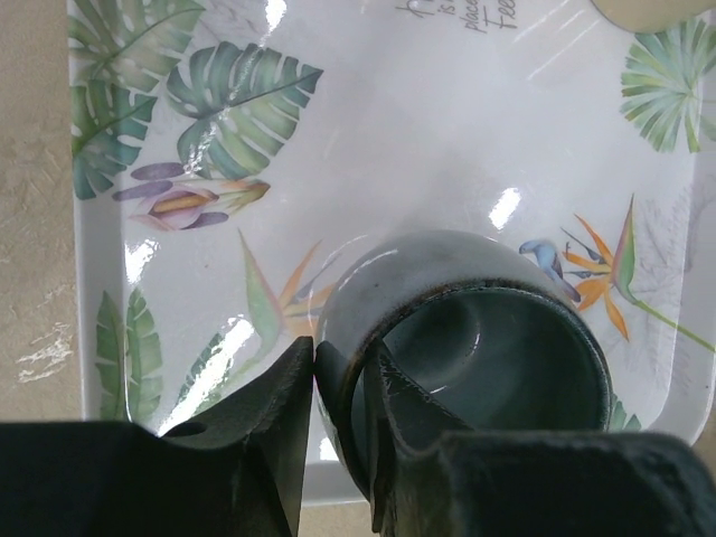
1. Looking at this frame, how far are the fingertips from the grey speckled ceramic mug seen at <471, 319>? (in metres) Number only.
0.067
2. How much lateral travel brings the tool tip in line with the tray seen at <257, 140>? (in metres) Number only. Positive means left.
0.037
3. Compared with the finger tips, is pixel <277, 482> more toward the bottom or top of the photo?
Bottom.
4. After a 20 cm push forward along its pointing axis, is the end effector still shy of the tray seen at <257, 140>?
No.
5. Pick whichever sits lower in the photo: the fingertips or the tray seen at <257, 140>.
The fingertips.
